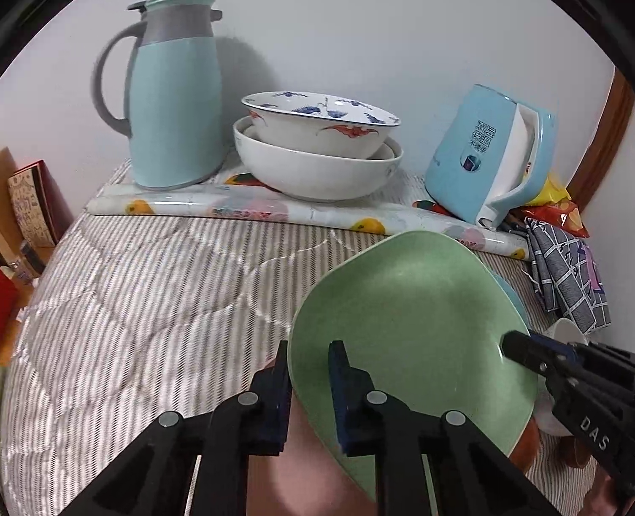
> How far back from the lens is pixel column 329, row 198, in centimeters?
25.5cm.
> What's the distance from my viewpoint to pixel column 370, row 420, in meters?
0.071m.
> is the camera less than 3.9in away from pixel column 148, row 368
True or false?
False.
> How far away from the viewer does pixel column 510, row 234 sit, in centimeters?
30.5cm.
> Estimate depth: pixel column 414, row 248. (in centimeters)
16.7cm.
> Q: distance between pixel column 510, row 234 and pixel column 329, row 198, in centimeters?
27.8cm.
